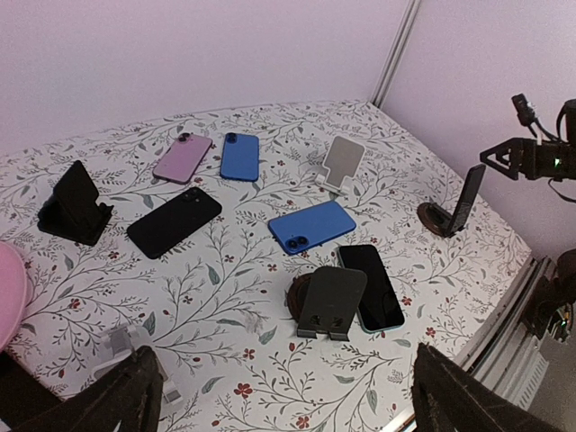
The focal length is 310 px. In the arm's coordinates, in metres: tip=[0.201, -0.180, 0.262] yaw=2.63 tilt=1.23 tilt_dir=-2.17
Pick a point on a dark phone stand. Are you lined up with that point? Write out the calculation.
Dark phone stand: pixel (325, 297)
Spot straight below the gripper: (228, 422)
Error right in the picture ≈ 0.097 m
Error up in the picture ≈ 0.145 m
Picture right, in the arm's axes = (cos(yaw), sin(yaw)) = (cos(2.63), sin(2.63)) = (-0.872, 0.490)
Picture up, in the arm's axes = (-sin(yaw), cos(yaw)) = (-0.490, -0.872)
Move = error right × picture right + error up × picture up = 0.097 × (-0.872, 0.490) + 0.145 × (-0.490, -0.872) = (-0.156, -0.079) m
New position = tip + move = (0.201, -0.180) + (-0.156, -0.079) = (0.045, -0.259) m
Length of the move = √((-0.156)² + (-0.079)²) = 0.175 m
Lined up (within 0.02 m)? 0.175 ≥ 0.02, so no
